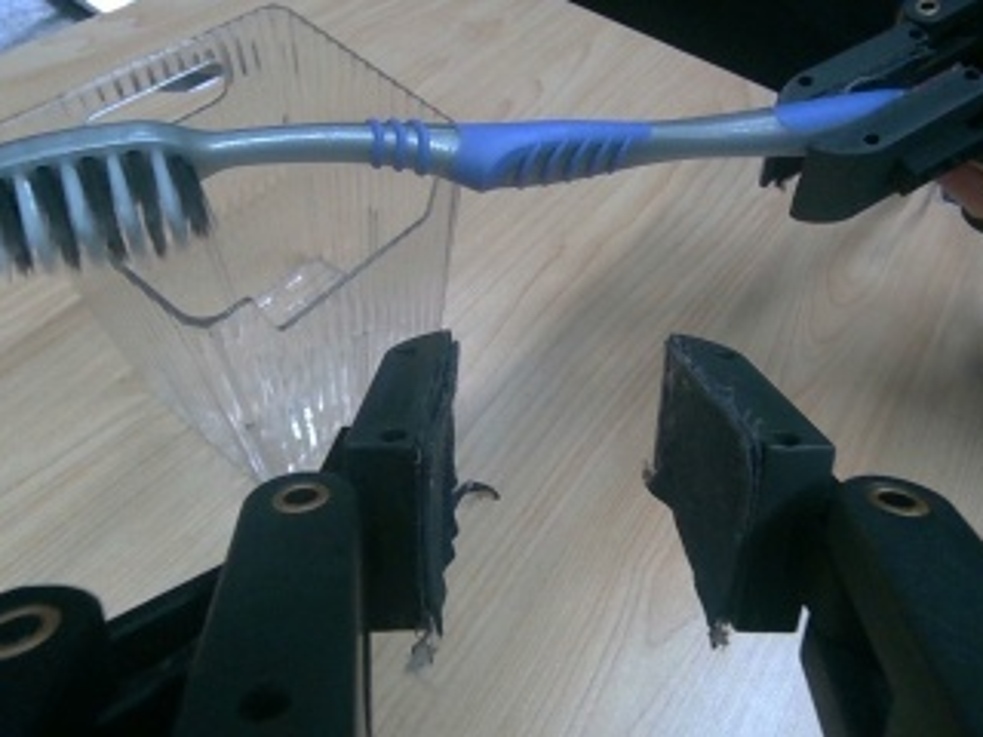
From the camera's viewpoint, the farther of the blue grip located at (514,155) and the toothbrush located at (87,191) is the blue grip.
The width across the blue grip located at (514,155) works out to 1.0 cm.
